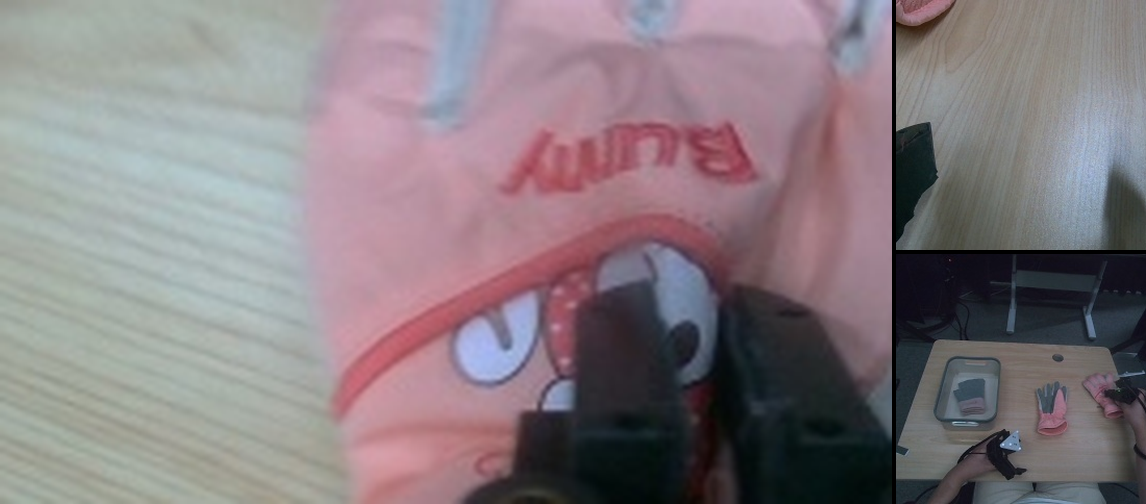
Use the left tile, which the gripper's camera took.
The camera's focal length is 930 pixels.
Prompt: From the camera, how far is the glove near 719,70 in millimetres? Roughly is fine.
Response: Around 120 mm.

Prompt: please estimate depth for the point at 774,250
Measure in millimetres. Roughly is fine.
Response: The depth is 113 mm.

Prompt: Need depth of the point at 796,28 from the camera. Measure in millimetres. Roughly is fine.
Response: 122 mm or so.

